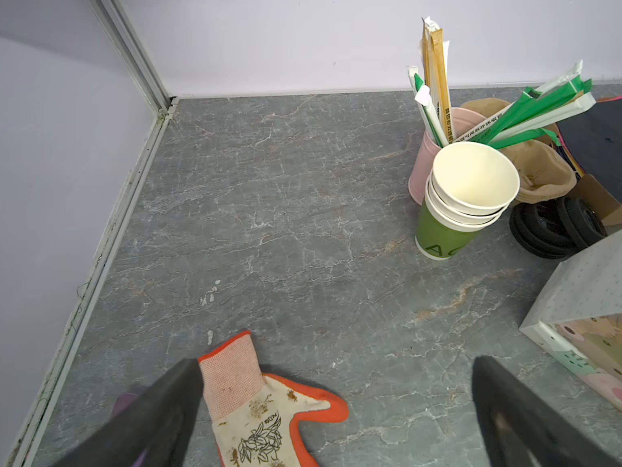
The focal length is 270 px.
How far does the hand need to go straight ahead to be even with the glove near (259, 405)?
about 11.5 centimetres
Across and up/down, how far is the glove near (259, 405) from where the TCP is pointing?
left 7.5 centimetres; down 21.0 centimetres
